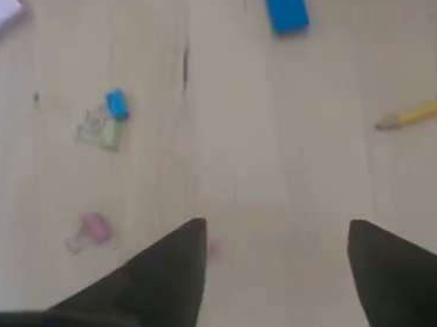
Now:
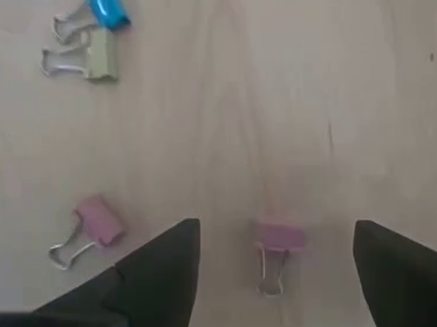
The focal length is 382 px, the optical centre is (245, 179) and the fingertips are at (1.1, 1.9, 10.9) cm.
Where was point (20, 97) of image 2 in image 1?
[61, 152]
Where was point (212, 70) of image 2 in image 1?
[173, 148]
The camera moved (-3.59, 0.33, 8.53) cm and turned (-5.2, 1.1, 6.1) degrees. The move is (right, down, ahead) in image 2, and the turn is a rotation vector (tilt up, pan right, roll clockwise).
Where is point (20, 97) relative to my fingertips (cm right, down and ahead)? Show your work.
Same point in image 1: (61, 152)
Lens distortion: small
Corrected for the turn = (61, 152) rotated by (5.2, -1.1, -6.1) degrees = (47, 137)
Disparity in y = 137 - 97 = 40 px
Pixels from centre = 137 - 179 = -42 px
Depth = (focal length · move down - pixels from centre · move ahead) / disparity = (382 · 0.33 - (-42) · 8.53) / 40 = (126.06 - (-358.26)) / 40 = 484.32 / 40 = 12.1 cm
Right of the camera = (x - centre x) · depth / focal length = (20 - 245) · 12.1 / 382 = -7.1 cm
Down from the camera = (y - centre y) · depth / focal length = (97 - 179) · 12.1 / 382 = -2.6 cm
From the fingertips = (right, down, depth) - fingertips = (-7.1, -2.6, 12.1) - (1.1, 1.9, 10.9) = (-8.2, -4.5, 1.2) cm
Between the fingers? no
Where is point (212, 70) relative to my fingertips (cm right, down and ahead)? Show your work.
Same point in image 1: (173, 148)
Lens distortion: small
Corrected for the turn = (173, 148) rotated by (5.2, -1.1, -6.1) degrees = (160, 121)
Disparity in x = 160 - 212 = -52 px
Pixels from centre = 160 - 245 = -85 px
Depth = (focal length · move right - pixels from centre · move ahead) / disparity = (382 · (-3.59) - (-85) · 8.53) / (-52) = (-1371.38 - (-725.05)) / (-52) = -646.33 / (-52) = 12.4 cm
Right of the camera = (x - centre x) · depth / focal length = (212 - 245) · 12.4 / 382 = -1.1 cm
Down from the camera = (y - centre y) · depth / focal length = (70 - 179) · 12.4 / 382 = -3.5 cm
From the fingertips = (right, down, depth) - fingertips = (-1.1, -3.5, 12.4) - (1.1, 1.9, 10.9) = (-2.2, -5.4, 1.5) cm
Between the fingers? no
